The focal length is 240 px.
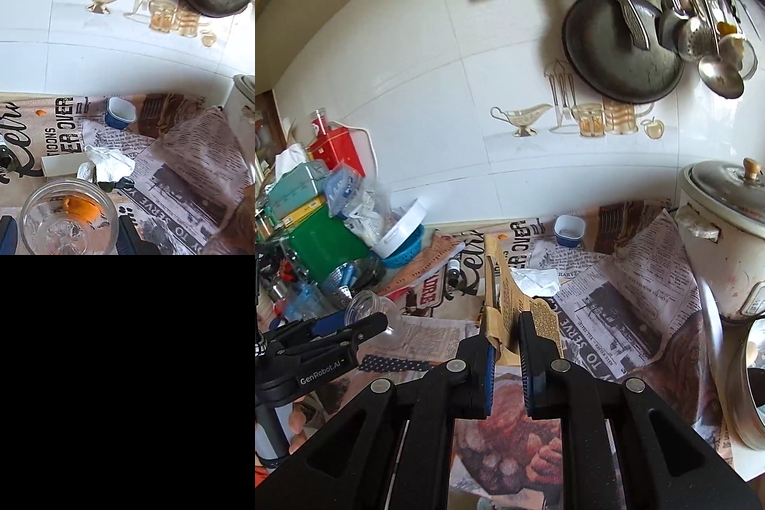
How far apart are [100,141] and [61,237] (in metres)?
0.379

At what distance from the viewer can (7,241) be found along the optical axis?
8.8cm

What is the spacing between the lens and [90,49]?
501 mm

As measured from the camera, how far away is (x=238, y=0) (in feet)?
1.472

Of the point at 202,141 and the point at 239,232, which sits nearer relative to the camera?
the point at 239,232

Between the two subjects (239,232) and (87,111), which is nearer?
(239,232)

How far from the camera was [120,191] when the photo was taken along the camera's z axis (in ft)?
1.330

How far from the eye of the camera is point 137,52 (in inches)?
20.99

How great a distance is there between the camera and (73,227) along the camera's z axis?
13.4 cm

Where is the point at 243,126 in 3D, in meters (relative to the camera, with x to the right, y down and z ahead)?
(0.234, -0.009, 0.444)

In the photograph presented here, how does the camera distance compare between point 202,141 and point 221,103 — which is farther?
point 221,103

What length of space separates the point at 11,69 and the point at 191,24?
16.68 inches

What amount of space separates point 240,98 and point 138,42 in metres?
0.247

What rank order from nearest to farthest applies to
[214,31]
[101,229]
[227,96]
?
[101,229], [214,31], [227,96]

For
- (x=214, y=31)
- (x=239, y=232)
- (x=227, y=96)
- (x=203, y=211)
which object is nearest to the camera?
(x=239, y=232)

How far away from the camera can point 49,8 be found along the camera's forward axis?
42.6 centimetres

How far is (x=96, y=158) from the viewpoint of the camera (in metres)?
0.358

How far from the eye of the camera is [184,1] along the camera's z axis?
0.486 m

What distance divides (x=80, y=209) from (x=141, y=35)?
17.92 inches

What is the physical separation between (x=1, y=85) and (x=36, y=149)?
0.185 m

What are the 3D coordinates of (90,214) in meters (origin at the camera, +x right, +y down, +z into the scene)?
(-0.022, 0.054, 0.142)

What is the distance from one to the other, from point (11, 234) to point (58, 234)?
0.039m

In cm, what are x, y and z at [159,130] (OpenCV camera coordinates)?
(7.9, 0.5, 59.4)
